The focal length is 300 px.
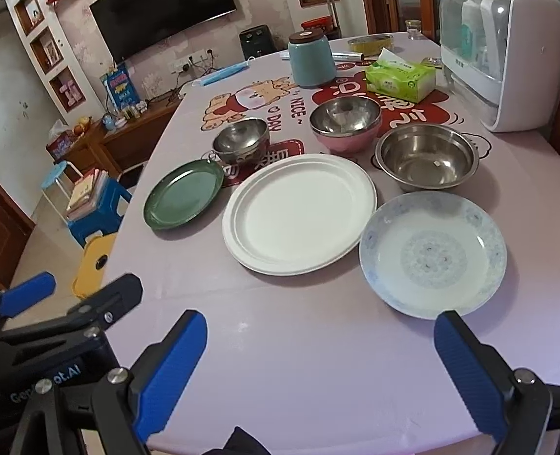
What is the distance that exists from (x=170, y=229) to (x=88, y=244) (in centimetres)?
86.9

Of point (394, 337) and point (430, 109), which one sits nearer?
point (394, 337)

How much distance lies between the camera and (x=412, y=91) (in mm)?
523

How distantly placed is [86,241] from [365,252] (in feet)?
4.773

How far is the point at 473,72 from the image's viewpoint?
1.279 ft

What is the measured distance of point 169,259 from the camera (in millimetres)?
467

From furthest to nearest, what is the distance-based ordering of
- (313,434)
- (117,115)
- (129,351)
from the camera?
(117,115) → (129,351) → (313,434)

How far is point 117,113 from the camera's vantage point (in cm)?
217.5

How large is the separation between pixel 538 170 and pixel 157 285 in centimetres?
65.1

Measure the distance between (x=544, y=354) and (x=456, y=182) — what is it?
0.243m

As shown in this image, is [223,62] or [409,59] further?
[223,62]

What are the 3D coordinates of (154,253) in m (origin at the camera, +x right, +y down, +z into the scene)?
(-0.220, 0.044, 0.488)

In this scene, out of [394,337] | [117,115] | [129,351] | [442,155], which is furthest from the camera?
[117,115]

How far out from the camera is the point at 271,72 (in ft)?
2.810

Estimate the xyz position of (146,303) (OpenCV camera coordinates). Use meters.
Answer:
(-0.212, 0.117, 0.425)

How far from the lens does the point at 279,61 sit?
90.6cm

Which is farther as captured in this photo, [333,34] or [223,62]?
[223,62]

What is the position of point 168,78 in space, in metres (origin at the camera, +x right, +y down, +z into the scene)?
(-0.977, -1.240, 2.181)

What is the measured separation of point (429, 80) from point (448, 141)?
22.9cm

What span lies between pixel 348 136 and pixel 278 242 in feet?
0.627

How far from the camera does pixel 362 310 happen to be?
12.56 inches

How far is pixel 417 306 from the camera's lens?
295 mm

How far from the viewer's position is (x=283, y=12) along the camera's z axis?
180.5cm
